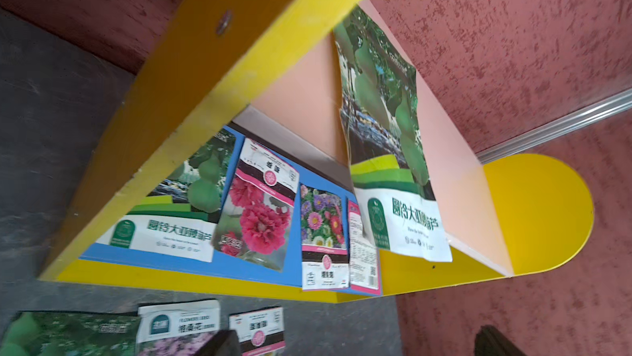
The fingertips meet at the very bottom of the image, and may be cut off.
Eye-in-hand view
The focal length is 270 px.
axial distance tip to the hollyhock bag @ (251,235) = 24.3 centimetres
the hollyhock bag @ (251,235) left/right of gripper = Left
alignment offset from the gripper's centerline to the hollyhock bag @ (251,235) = Left: 14.5 centimetres / down: 13.5 centimetres
